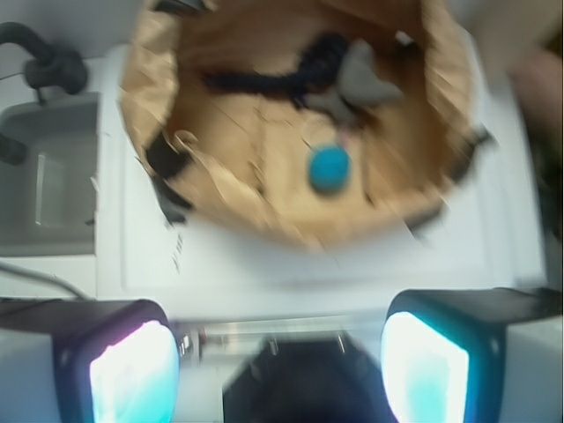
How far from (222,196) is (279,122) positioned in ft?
0.480

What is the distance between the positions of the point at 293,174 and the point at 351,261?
10.2cm

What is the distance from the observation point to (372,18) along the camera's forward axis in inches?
9.57

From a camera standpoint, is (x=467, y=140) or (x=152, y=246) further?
(x=152, y=246)

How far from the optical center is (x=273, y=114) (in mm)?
296

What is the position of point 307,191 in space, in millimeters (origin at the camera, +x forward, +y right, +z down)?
(285, 38, -24)

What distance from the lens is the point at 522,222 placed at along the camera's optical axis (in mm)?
279

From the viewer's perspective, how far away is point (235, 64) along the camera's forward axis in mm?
302

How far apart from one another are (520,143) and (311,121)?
0.229 m

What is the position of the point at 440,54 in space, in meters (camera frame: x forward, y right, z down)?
(0.188, 0.118, -0.111)

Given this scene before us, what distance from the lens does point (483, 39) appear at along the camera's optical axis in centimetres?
28.7

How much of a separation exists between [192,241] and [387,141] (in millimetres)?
218

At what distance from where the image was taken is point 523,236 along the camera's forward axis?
0.277 meters

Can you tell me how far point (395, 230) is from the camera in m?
0.283

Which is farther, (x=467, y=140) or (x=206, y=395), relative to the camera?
(x=206, y=395)

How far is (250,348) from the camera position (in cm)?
27.5

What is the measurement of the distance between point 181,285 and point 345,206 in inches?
6.99

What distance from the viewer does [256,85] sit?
28.5cm

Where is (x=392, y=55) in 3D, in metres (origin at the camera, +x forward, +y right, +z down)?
(0.292, 0.129, -0.166)

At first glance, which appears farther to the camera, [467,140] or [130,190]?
[130,190]

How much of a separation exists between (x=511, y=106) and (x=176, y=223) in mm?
382
